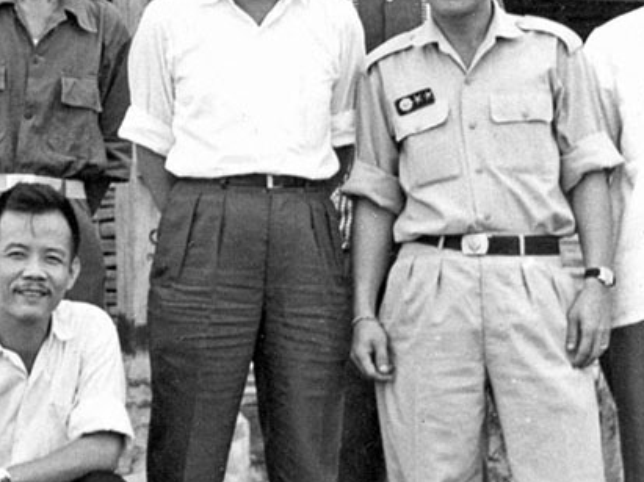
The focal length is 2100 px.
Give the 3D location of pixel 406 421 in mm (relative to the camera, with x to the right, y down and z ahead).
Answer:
(212, 453, 5269)

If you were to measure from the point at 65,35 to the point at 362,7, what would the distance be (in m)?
0.84

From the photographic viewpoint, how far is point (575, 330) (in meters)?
5.25

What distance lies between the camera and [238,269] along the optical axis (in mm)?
5334

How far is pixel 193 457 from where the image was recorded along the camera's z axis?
537 centimetres

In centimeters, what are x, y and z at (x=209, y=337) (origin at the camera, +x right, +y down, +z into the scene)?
(-29, 24, 534)

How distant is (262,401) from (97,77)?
3.42ft

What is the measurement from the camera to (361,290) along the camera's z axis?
540 cm

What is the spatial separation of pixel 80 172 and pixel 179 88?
0.44m

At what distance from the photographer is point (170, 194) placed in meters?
5.49

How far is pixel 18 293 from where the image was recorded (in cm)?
531

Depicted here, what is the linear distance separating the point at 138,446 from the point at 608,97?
8.81ft

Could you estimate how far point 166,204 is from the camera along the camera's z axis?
216 inches

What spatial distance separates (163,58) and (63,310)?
71cm

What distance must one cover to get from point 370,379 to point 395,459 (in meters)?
0.32

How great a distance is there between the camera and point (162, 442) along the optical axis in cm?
543

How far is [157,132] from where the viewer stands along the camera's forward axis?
5511mm

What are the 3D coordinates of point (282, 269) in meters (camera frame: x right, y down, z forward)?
(-0.10, 0.07, 5.36)
